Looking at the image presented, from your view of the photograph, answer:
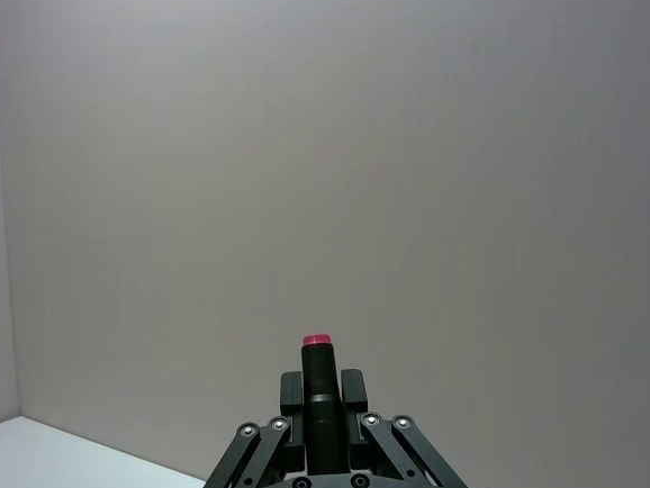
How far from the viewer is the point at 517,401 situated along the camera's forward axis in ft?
1.152

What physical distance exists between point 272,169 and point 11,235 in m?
0.558

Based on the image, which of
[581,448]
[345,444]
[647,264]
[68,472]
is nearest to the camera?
[345,444]

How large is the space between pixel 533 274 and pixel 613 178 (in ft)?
0.281

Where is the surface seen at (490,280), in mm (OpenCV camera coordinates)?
(132, 29, 357)

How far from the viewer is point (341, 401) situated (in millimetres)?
149

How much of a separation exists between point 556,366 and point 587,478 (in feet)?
0.278

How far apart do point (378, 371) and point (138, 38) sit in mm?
486

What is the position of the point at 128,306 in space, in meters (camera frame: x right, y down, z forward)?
(-0.265, 0.085, 0.587)

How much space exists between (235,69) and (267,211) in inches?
6.24

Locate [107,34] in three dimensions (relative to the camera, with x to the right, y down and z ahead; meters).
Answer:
(-0.284, -0.274, 0.571)

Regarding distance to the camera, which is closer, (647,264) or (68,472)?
(647,264)

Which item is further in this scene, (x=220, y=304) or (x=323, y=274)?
(x=220, y=304)

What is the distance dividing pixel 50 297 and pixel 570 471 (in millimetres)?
720

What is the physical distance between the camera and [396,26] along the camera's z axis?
38.8cm

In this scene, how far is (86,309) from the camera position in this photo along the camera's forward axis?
636mm

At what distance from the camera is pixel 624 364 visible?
31.4cm

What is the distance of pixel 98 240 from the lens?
608mm

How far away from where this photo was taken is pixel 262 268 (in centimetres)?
47.3

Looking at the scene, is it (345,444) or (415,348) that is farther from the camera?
(415,348)

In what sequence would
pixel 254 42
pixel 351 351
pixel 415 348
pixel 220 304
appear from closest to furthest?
pixel 415 348 < pixel 351 351 < pixel 254 42 < pixel 220 304

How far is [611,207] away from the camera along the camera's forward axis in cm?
31.4

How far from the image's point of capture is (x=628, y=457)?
0.315m
